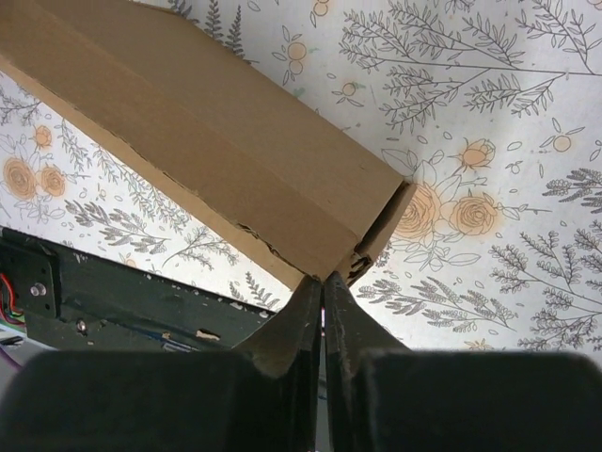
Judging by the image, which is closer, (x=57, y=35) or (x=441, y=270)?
(x=57, y=35)

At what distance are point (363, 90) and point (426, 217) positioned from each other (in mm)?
92

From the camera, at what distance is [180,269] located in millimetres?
356

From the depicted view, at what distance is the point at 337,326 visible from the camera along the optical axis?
0.303ft

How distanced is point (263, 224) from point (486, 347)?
20.9 cm

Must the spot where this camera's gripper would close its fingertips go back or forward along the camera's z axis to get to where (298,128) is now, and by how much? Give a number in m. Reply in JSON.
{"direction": "forward", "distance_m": 0.078}

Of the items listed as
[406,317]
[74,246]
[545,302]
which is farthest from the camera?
[74,246]

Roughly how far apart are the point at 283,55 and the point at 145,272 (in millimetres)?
223

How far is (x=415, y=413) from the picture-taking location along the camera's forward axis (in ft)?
0.098

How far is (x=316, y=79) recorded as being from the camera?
0.268 metres

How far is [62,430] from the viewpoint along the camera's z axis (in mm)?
31

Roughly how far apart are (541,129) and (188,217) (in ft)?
0.854

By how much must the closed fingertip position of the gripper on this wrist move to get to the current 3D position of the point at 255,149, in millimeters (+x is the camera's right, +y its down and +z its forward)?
(-27, -52, 23)

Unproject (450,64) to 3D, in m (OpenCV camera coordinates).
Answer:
(0.089, -0.096, 0.237)

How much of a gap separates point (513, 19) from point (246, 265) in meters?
0.245

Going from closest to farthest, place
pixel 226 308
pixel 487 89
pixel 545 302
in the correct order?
1. pixel 487 89
2. pixel 545 302
3. pixel 226 308

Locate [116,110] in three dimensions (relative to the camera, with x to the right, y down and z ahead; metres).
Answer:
(-0.072, -0.045, 0.164)

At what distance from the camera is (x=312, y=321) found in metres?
0.096

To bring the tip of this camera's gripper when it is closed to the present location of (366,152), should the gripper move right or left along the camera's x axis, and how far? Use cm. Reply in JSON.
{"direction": "right", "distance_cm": 3.5}

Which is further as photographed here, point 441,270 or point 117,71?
point 441,270

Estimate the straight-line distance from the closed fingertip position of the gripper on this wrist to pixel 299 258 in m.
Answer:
0.012

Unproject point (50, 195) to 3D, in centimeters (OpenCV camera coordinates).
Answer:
(-22.9, -2.8, 38.5)

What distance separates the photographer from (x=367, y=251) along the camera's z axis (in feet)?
0.535

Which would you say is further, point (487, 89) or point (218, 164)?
point (487, 89)

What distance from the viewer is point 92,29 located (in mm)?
182

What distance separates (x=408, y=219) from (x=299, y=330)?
19.9 cm

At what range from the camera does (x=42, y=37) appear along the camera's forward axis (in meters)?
0.171
